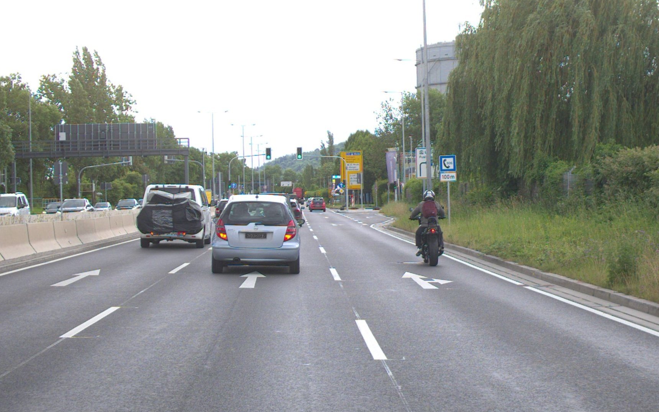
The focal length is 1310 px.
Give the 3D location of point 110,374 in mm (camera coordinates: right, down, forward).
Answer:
(-1891, 1444, 11366)

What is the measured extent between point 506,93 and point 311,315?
113 feet

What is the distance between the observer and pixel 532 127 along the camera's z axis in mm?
51332

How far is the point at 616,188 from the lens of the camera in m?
39.2

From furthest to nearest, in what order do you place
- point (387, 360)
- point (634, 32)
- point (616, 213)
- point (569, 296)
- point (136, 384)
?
point (634, 32), point (616, 213), point (569, 296), point (387, 360), point (136, 384)

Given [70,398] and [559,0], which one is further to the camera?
[559,0]

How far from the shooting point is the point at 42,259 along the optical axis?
1233 inches

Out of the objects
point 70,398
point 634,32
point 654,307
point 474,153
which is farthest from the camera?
point 474,153

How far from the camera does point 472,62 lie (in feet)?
188

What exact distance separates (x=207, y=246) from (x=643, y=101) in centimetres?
2325

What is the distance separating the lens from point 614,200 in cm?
3437

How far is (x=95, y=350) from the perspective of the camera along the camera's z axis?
525 inches

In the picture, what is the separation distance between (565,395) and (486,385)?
75cm

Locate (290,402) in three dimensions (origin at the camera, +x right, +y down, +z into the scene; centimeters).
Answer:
(-29, 146, 984)

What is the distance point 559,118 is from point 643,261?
32.1 m

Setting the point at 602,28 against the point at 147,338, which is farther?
the point at 602,28

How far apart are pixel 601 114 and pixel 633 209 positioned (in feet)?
59.3

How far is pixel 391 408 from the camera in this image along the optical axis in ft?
31.4

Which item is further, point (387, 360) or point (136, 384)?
point (387, 360)

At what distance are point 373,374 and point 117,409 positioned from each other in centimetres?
275

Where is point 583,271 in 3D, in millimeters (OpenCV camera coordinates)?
(4752, 1221, 24499)

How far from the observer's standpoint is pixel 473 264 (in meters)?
31.8

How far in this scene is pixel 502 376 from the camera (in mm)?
11567
